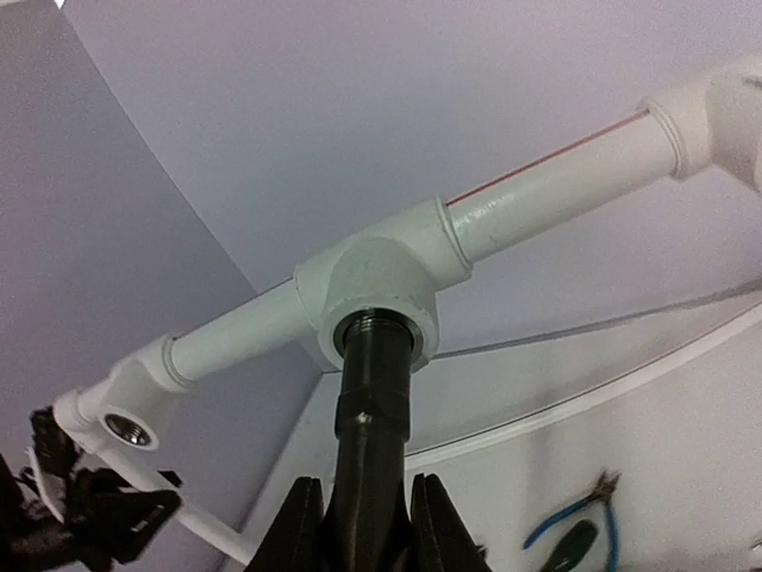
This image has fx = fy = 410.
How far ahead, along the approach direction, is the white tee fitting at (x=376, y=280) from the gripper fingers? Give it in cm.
4.8

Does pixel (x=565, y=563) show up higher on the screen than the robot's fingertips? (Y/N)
N

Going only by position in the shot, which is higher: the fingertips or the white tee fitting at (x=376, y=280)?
the white tee fitting at (x=376, y=280)

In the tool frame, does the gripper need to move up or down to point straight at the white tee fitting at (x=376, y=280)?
up

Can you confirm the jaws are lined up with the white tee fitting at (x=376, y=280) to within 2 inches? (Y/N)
Y

